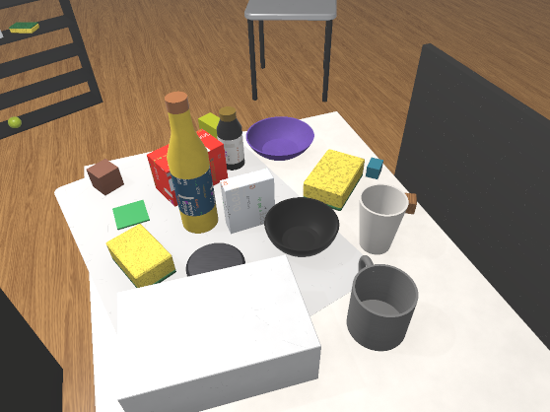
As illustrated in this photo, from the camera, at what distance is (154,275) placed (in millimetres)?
612

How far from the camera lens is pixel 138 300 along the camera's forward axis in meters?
0.515

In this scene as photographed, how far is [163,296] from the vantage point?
0.519 m

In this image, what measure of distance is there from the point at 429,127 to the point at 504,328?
54.7cm

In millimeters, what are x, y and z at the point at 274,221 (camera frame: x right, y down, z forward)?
(-1, 24, 684)

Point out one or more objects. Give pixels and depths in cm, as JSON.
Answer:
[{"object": "mug", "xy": [383, 299], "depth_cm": 59.2}, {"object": "block", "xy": [104, 176], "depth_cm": 75.5}, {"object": "sponge", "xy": [141, 256], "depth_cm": 61.6}, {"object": "bottle", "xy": [231, 138], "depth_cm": 77.0}]

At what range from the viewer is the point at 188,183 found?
628 mm

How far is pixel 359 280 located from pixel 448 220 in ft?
1.803

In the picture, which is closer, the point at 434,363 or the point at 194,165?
the point at 434,363

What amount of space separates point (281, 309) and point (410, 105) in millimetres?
721

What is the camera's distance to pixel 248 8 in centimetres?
209.1

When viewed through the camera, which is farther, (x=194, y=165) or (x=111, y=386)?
(x=194, y=165)

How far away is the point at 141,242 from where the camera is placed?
636mm

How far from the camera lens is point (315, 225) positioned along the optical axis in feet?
2.282

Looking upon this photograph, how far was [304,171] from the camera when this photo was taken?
2.670ft

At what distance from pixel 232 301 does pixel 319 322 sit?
137 mm

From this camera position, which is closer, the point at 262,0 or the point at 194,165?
the point at 194,165

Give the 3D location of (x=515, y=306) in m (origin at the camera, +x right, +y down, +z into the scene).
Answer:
(0.482, 0.200, 0.869)
